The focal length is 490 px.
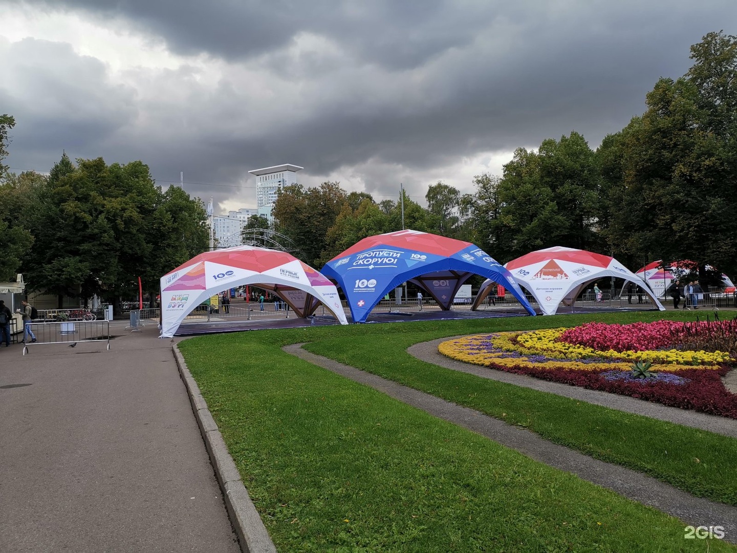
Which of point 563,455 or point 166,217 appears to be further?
point 166,217

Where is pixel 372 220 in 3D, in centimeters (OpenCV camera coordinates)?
(39, -567, 4931)

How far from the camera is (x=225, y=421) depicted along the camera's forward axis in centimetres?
667

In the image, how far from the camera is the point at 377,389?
29.5ft

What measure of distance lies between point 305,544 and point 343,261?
2217 centimetres

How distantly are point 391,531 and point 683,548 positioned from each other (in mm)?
2034

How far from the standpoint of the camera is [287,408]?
7035mm

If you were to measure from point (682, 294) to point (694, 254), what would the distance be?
41.4ft

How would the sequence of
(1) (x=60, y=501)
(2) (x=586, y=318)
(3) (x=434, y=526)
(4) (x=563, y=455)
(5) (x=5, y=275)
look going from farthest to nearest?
(2) (x=586, y=318) → (5) (x=5, y=275) → (4) (x=563, y=455) → (1) (x=60, y=501) → (3) (x=434, y=526)

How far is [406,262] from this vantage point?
23.3 m

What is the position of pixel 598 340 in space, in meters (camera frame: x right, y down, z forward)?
(5.80, 1.62, 12.28)

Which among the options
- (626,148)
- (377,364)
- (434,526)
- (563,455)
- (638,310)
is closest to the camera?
(434,526)

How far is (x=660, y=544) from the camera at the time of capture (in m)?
3.41

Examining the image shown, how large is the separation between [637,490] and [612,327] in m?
10.9

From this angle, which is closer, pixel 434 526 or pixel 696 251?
pixel 434 526

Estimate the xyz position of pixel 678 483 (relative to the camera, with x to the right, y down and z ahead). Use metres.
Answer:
(2.96, 1.98, 4.65)

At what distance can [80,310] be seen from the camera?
30578 millimetres

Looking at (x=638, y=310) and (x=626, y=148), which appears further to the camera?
(x=626, y=148)

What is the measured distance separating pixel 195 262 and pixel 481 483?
20.1m

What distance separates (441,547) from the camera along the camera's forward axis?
3385 mm

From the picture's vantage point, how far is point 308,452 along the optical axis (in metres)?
5.23

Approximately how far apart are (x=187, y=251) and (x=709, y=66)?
1592 inches

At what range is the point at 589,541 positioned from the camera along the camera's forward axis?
341 centimetres
